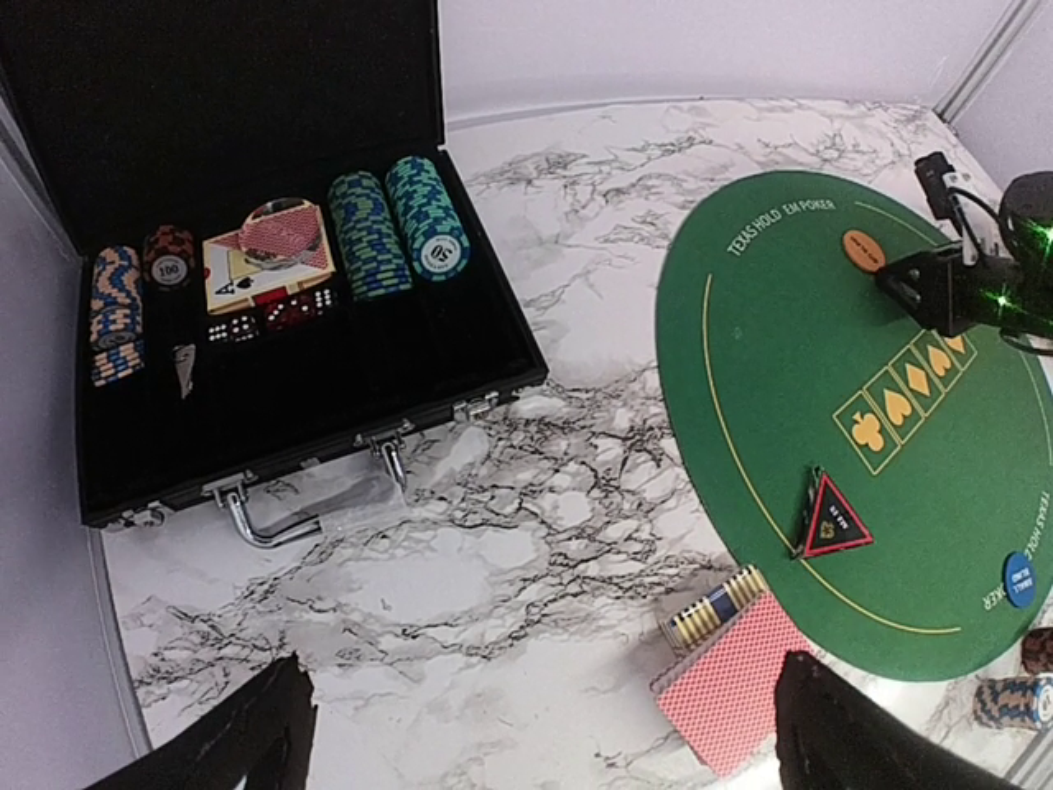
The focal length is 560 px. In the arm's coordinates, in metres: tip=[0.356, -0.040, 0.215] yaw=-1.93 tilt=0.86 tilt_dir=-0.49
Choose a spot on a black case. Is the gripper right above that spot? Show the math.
Black case: at (162, 111)
Where the gripper would land: (490, 660)
Gap right in the image ≈ -0.232 m
Gap up in the image ≈ 0.302 m
Image right, in the arm's axes = (cos(yaw), sin(yaw)) = (cos(-1.93), sin(-1.93)) = (-0.352, -0.936)
Image up, in the arm's axes = (-sin(yaw), cos(yaw)) = (0.936, -0.352)
Move = gap right × image right + gap up × image up = -0.232 × (-0.352, -0.936) + 0.302 × (0.936, -0.352) = (0.364, 0.111) m
Target = tip + move = (0.356, -0.040) + (0.364, 0.111) = (0.720, 0.071) m
Length of the move = √(0.364² + 0.111²) = 0.381 m
Lined up (within 0.02 m)? 0.381 ≥ 0.02, so no
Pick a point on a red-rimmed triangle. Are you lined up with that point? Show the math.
Red-rimmed triangle: at (834, 527)
Where the gripper would land: (490, 660)
Gap right in the image ≈ 0.223 m
Gap up in the image ≈ 0.068 m
Image right, in the arm's axes = (cos(yaw), sin(yaw)) = (cos(-1.93), sin(-1.93)) = (-0.352, -0.936)
Image up, in the arm's axes = (-sin(yaw), cos(yaw)) = (0.936, -0.352)
Move = gap right × image right + gap up × image up = 0.223 × (-0.352, -0.936) + 0.068 × (0.936, -0.352) = (-0.015, -0.233) m
Target = tip + move = (0.356, -0.040) + (-0.015, -0.233) = (0.341, -0.273) m
Length of the move = √((-0.015)² + (-0.233)²) = 0.233 m
Lined up (within 0.02 m)? 0.233 ≥ 0.02, so no
